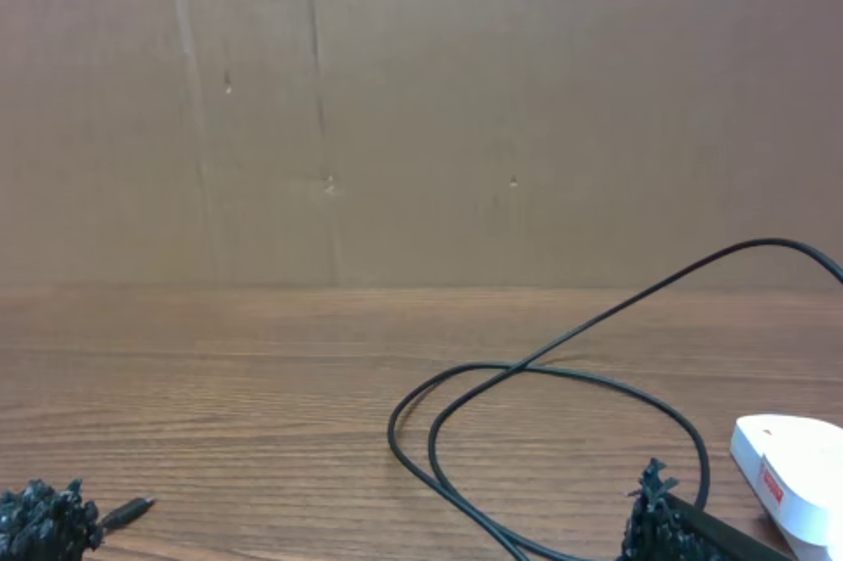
### How far ahead of your fingertips is the power strip at <815, 495>, counting only the way the gripper faces?
A. 10.8 in
B. 2.5 in
C. 22.6 in
D. 5.1 in
D. 5.1 in

### Give the horizontal offset in the image from the fingertips to the power strip at <815, 495>.
A. right 8.3 in
B. left 8.3 in
A. right 8.3 in

